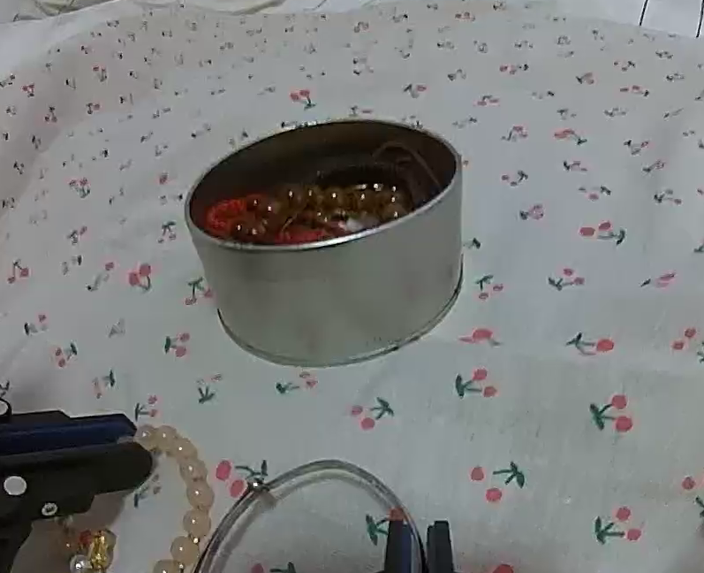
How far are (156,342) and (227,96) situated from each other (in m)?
0.234

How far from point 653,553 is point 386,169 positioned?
0.170 meters

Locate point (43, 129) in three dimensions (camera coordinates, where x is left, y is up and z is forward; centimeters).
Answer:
(26.8, 15.0, 40.8)

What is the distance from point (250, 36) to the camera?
0.547 meters

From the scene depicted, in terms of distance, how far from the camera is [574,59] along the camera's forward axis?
33.2cm

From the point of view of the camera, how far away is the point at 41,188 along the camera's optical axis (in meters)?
0.378

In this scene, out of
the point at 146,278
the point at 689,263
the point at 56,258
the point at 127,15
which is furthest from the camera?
the point at 127,15

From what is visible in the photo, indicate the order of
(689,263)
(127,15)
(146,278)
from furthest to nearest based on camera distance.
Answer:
(127,15)
(146,278)
(689,263)

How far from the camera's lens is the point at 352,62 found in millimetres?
377

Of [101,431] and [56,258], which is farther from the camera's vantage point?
[56,258]

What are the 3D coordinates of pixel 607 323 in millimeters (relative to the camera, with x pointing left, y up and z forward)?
(-82, -9, 162)

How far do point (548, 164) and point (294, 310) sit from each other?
0.152 metres

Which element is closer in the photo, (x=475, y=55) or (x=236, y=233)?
(x=236, y=233)

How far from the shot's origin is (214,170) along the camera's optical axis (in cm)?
21.1

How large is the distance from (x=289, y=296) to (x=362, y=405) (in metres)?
0.040

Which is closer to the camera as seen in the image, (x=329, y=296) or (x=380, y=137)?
(x=329, y=296)

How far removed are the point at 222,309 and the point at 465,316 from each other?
8.7cm

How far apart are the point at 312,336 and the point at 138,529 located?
0.276 feet

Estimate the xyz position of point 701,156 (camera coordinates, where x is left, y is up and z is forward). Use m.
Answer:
(-0.165, 0.073, 0.222)

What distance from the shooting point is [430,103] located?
1.036 feet

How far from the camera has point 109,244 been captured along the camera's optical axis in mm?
272

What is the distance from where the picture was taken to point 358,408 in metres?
0.158

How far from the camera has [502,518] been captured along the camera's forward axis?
0.123m
